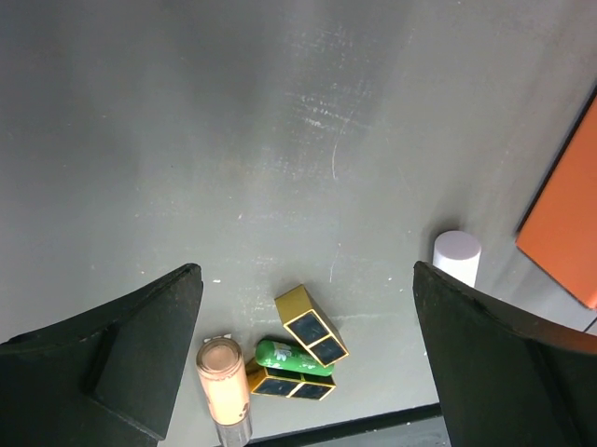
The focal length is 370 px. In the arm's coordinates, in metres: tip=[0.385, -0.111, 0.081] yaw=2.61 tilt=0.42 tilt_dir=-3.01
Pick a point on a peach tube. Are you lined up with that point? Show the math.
Peach tube: at (225, 382)
Spot straight below the gripper: (267, 196)
Gap right in the image ≈ -0.044 m
Gap up in the image ≈ -0.122 m
Image right, in the arm's axes = (cos(yaw), sin(yaw)) = (cos(2.61), sin(2.61)) = (-0.862, 0.507)
Image up, in the arm's axes = (-sin(yaw), cos(yaw)) = (-0.507, -0.862)
Move = gap right × image right + gap up × image up = -0.044 × (-0.862, 0.507) + (-0.122) × (-0.507, -0.862) = (0.100, 0.083) m
Goal = tip + move = (0.385, -0.111) + (0.100, 0.083) = (0.485, -0.028) m
Distance to move = √(0.100² + 0.083²) = 0.130 m
Lined up (within 0.02 m)? 0.130 ≥ 0.02, so no
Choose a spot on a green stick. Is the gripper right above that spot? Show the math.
Green stick: at (294, 358)
Spot straight below the gripper: (267, 196)
Gap right in the image ≈ 0.008 m
Gap up in the image ≈ -0.139 m
Image right, in the arm's axes = (cos(yaw), sin(yaw)) = (cos(2.61), sin(2.61)) = (-0.862, 0.507)
Image up, in the arm's axes = (-sin(yaw), cos(yaw)) = (-0.507, -0.862)
Move = gap right × image right + gap up × image up = 0.008 × (-0.862, 0.507) + (-0.139) × (-0.507, -0.862) = (0.064, 0.124) m
Goal = tip + move = (0.385, -0.111) + (0.064, 0.124) = (0.449, 0.013) m
Distance to move = √(0.064² + 0.124²) = 0.140 m
Lined up (within 0.02 m)? 0.140 ≥ 0.02, so no
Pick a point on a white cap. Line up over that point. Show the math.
White cap: at (457, 256)
Spot straight below the gripper: (267, 196)
Gap right in the image ≈ 0.121 m
Gap up in the image ≈ -0.060 m
Image right, in the arm's axes = (cos(yaw), sin(yaw)) = (cos(2.61), sin(2.61)) = (-0.862, 0.507)
Image up, in the arm's axes = (-sin(yaw), cos(yaw)) = (-0.507, -0.862)
Move = gap right × image right + gap up × image up = 0.121 × (-0.862, 0.507) + (-0.060) × (-0.507, -0.862) = (-0.074, 0.113) m
Goal = tip + move = (0.385, -0.111) + (-0.074, 0.113) = (0.311, 0.002) m
Distance to move = √((-0.074)² + 0.113²) = 0.135 m
Lined up before moving (within 0.02 m)? 0.135 ≥ 0.02, so no
